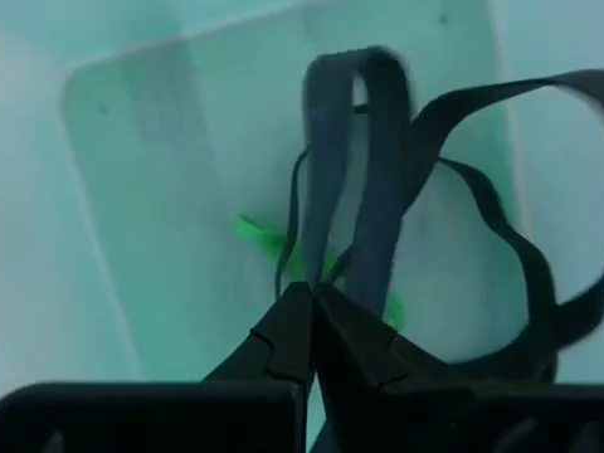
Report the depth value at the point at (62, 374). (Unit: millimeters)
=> The estimated depth of the point at (62, 374) from the camera is 168 millimeters.
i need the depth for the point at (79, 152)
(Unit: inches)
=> Measured from the camera, the point at (79, 152) is 6.0 inches away.
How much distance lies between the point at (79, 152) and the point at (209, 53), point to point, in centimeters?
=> Measured point to point, the point at (79, 152) and the point at (209, 53) are 6.3 centimeters apart.
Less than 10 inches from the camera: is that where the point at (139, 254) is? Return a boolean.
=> true
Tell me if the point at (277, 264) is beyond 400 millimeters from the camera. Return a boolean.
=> false
